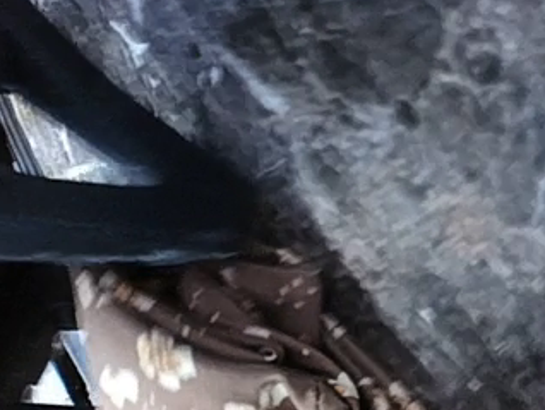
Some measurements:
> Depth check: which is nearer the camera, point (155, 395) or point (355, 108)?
point (355, 108)
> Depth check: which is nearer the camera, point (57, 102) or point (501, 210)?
point (501, 210)
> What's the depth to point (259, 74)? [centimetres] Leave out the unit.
8.4
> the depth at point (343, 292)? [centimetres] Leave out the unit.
9.0
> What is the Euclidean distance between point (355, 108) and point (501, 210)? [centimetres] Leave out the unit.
2.2
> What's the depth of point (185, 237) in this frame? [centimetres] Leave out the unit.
8.7
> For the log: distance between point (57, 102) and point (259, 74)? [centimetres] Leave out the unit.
4.1
